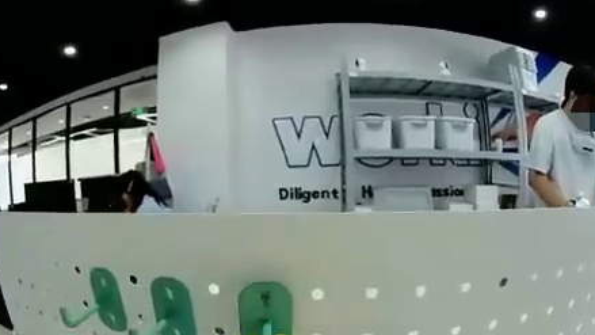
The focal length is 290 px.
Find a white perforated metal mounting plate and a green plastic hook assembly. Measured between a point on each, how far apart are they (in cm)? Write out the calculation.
White perforated metal mounting plate: pixel (412, 316), depth ~ 12.1 cm
Green plastic hook assembly: pixel (266, 309), depth ~ 13.0 cm
Offset in the image plane ~ 7.2 cm
Depth offset = 13.0 - 12.1 = 0.9 cm
Straight-line distance = sqrt(offset in the image plane**2 + depth offset**2) = sqrt(7.2**2 + 0.9**2) = 7.3 cm
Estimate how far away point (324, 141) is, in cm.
247.0
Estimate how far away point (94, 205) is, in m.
3.244
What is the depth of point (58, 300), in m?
0.170
